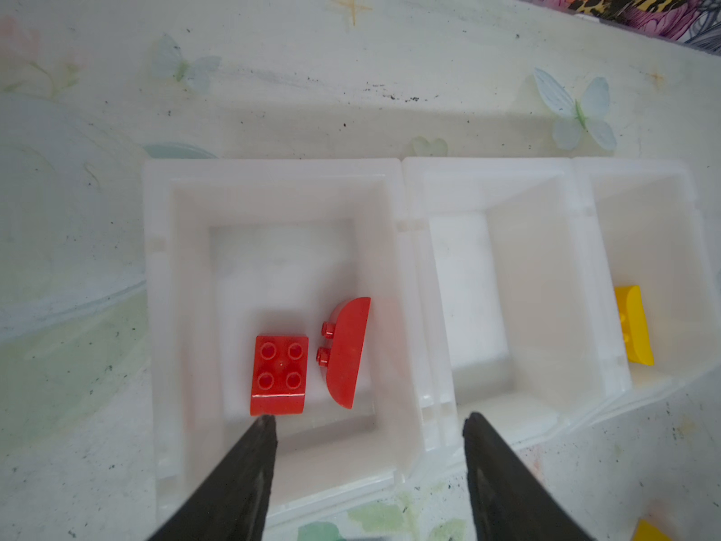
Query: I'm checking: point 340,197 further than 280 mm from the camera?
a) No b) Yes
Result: a) No
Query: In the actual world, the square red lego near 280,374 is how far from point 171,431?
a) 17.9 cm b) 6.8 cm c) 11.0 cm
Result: b) 6.8 cm
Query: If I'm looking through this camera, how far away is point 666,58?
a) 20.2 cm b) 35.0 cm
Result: b) 35.0 cm
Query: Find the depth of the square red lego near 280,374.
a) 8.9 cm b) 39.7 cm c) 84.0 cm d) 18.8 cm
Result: d) 18.8 cm
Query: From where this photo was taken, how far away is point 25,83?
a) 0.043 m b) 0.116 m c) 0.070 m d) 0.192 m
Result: d) 0.192 m
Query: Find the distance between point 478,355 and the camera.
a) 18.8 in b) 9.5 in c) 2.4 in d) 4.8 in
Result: b) 9.5 in
